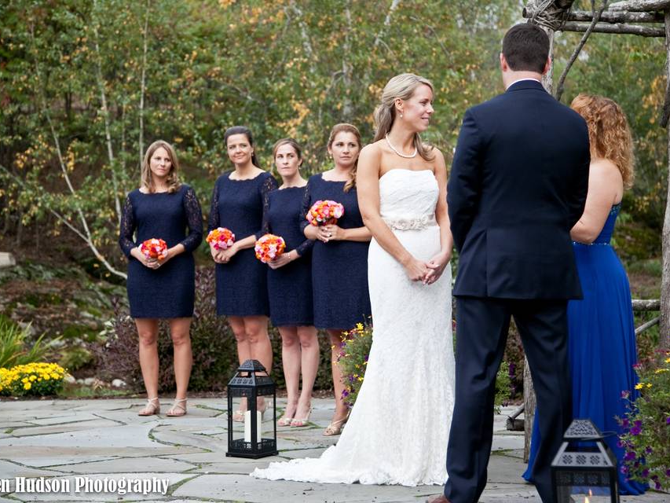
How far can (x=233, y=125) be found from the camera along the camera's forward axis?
14650 millimetres

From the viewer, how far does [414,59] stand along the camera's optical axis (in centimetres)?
1538

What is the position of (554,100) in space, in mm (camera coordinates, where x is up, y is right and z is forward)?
(667, 966, 3983)

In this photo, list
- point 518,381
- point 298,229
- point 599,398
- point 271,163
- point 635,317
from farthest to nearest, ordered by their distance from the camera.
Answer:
point 271,163 → point 635,317 → point 518,381 → point 298,229 → point 599,398

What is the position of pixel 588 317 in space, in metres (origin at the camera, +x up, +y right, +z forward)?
(-0.34, 1.33, 4.74)

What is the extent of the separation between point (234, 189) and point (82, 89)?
7546 mm

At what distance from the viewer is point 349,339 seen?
6191 mm

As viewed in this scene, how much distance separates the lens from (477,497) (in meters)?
3.95

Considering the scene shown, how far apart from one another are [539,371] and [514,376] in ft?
14.7

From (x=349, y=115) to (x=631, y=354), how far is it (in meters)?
10.4

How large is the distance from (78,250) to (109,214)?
2.25 m

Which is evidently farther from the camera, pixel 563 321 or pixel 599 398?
pixel 599 398

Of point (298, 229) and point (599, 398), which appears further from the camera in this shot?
point (298, 229)

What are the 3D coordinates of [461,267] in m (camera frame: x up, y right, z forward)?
(-0.07, 0.56, 4.03)

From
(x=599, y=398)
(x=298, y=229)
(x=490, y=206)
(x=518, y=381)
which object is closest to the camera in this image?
(x=490, y=206)

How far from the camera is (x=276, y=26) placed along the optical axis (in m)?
15.4

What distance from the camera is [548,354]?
12.9 ft

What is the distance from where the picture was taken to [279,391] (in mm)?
9597

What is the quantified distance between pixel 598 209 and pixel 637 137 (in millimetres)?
13444

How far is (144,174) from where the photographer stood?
25.0ft

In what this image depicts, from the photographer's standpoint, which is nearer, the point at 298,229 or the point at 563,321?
the point at 563,321

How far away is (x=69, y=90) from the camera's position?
14094 millimetres

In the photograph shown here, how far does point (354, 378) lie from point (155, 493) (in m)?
1.69
